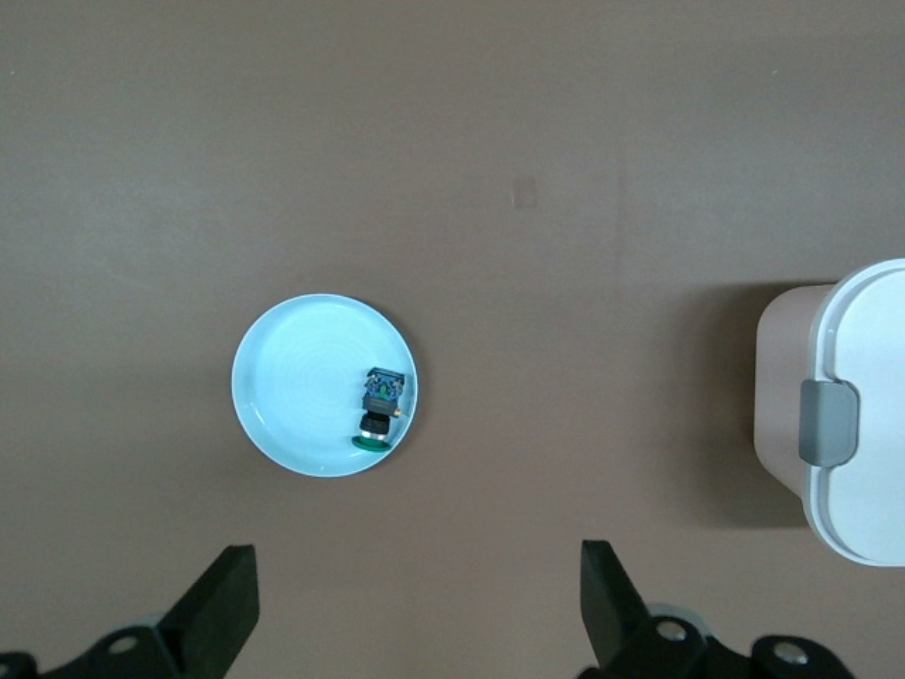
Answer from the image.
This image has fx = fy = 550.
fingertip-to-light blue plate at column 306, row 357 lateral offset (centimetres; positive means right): -14.3
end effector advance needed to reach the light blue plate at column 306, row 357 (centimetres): 39.3
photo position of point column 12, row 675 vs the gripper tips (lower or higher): lower
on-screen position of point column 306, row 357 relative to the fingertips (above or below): above
